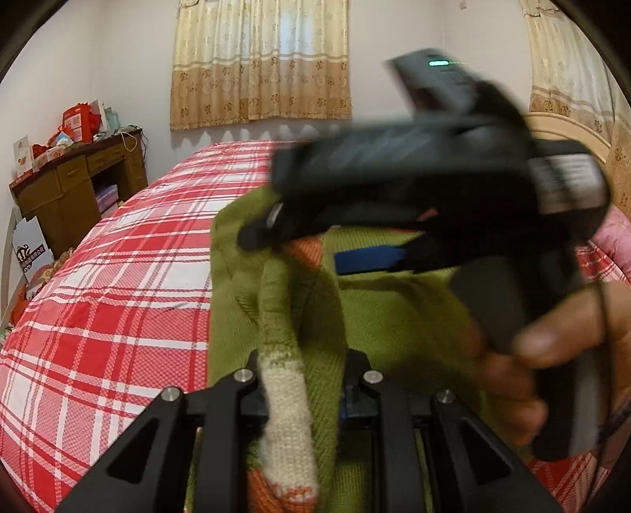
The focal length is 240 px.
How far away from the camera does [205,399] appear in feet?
0.229

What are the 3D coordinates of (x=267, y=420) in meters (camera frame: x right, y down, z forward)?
(-0.013, 0.049, 0.066)

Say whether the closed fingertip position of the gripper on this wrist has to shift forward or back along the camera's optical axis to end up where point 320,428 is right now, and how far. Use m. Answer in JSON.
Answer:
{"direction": "back", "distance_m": 0.060}

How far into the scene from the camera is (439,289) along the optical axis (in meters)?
0.180

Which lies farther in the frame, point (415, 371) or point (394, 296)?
point (394, 296)

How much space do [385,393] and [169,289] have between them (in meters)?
0.192

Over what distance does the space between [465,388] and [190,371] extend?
0.575 ft

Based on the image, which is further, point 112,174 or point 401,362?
point 112,174

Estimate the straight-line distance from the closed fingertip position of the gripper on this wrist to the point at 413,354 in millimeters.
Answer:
74

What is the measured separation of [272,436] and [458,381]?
0.122 meters

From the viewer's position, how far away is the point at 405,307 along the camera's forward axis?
0.176 m

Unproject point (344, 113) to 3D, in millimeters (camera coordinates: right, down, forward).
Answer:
(295, -1260, 1652)

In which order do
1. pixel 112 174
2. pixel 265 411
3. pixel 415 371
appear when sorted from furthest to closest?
pixel 112 174 > pixel 415 371 > pixel 265 411

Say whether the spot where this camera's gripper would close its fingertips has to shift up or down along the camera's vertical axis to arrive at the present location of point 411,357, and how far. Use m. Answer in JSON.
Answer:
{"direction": "down", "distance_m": 0.023}

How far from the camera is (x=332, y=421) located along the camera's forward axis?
7.3 cm

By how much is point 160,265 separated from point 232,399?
0.662 ft

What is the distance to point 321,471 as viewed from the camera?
62mm

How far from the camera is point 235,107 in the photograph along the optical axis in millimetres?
1503

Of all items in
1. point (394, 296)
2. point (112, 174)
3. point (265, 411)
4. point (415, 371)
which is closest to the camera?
point (265, 411)

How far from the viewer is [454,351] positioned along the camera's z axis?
137mm

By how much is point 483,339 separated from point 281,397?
0.082 meters

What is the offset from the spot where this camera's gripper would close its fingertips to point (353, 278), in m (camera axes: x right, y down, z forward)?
(0.038, -0.027, 0.072)

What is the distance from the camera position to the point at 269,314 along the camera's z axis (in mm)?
92

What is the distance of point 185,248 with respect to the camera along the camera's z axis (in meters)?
0.243

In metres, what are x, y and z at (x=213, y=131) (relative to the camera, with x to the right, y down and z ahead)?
(-0.770, -1.123, 1.639)

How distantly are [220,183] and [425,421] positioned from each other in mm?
489
